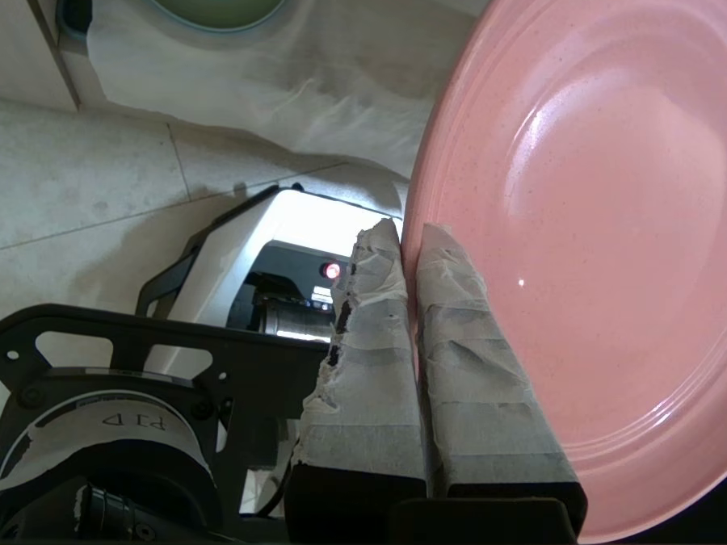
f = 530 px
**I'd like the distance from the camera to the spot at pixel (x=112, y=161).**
That's 97.4 centimeters.

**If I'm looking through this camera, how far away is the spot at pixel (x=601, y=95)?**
Around 16.3 centimeters.

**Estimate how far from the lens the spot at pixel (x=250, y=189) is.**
Somewhere near 107.9 centimeters.

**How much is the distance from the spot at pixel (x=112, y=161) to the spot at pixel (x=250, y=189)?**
Estimated: 26.2 centimeters.

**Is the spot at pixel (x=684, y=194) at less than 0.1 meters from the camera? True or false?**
false

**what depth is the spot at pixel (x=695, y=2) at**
Maybe 15.9 centimeters.

